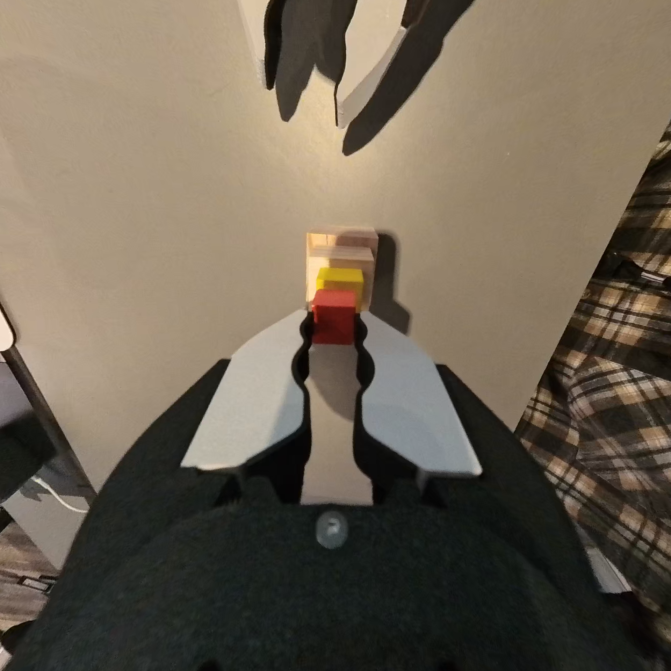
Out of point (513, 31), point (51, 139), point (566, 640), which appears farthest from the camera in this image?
point (51, 139)

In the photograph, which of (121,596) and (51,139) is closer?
(121,596)

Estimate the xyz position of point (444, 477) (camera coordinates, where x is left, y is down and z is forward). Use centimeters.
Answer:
(-2.4, 3.1, 6.2)

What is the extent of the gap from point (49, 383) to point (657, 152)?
0.701m

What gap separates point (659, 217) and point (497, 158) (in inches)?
7.02

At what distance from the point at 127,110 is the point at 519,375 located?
420 millimetres

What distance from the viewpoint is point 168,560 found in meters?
0.045

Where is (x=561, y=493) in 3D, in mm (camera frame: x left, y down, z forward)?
(-241, 169, 300)

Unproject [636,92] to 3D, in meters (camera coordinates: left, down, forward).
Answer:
(-0.204, -0.164, 0.191)

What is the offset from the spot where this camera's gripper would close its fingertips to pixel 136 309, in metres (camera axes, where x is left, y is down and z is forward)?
(0.201, -0.017, 0.142)

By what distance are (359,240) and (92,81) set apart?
223mm

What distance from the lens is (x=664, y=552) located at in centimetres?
23.1

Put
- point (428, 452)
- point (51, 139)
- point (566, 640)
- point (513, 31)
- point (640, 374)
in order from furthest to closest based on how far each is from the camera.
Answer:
point (640, 374) → point (51, 139) → point (513, 31) → point (428, 452) → point (566, 640)

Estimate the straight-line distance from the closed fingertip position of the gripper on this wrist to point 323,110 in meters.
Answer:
0.164

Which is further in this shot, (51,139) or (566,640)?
(51,139)

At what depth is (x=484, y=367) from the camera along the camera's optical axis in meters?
0.300

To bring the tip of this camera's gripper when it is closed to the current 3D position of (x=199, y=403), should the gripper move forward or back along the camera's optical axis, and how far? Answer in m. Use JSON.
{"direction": "back", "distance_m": 0.066}

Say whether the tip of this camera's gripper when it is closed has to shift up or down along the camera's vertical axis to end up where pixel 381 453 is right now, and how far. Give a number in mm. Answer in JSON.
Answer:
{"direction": "down", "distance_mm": 39}

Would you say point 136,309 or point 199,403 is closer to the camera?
point 199,403

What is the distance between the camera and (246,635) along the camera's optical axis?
38 mm

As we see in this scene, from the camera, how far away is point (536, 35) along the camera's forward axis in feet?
0.591

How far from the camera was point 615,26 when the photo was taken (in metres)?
0.177

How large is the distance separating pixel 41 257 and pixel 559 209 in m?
0.458

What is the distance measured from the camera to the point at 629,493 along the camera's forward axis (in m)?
0.266

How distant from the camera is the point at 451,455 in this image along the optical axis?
66mm

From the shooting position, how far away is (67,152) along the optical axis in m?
0.222

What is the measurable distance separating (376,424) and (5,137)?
13.90 inches
